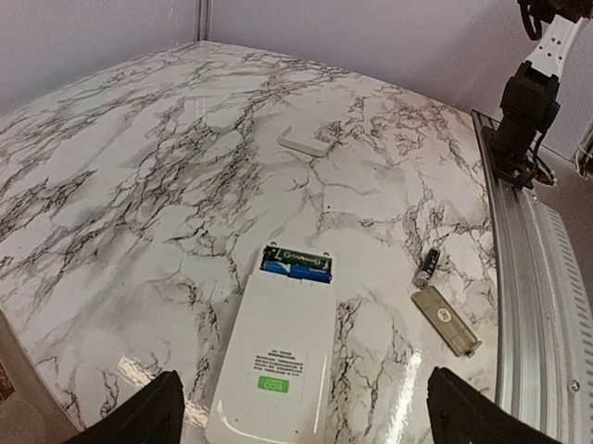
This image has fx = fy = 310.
Q: How far apart, point to point, are the metal rail at pixel column 523, row 278 and the blue battery at pixel column 298, row 270?
A. 11 cm B. 22 cm
A: B
Q: How big is the depth gap between the metal rail at pixel column 523, row 278 and the white remote control at pixel column 276, row 355?
A. 13 cm B. 18 cm C. 9 cm
A: C
Q: Does the blue battery at pixel column 298, row 270 appear deeper in the image than point column 423, row 166?
A. No B. Yes
A: A
Q: I want to know how far the flat grey cover plate at pixel column 447, row 320 is from the camera.
A. 10 cm B. 20 cm
A: B
Q: Estimate the camera's range to point column 537, row 282.
A. 24 cm B. 8 cm C. 14 cm
A: A
Q: What's the range from the camera to point column 104, row 147?
A. 48 cm B. 29 cm
A: B
Q: Assess if point column 453, row 394 is at a larger distance from the camera than point column 353, row 250.
A. No B. Yes
A: A
Q: Point column 243, row 215: how much farther than point column 474, row 344?
A. 65 cm B. 30 cm C. 6 cm D. 14 cm
A: C
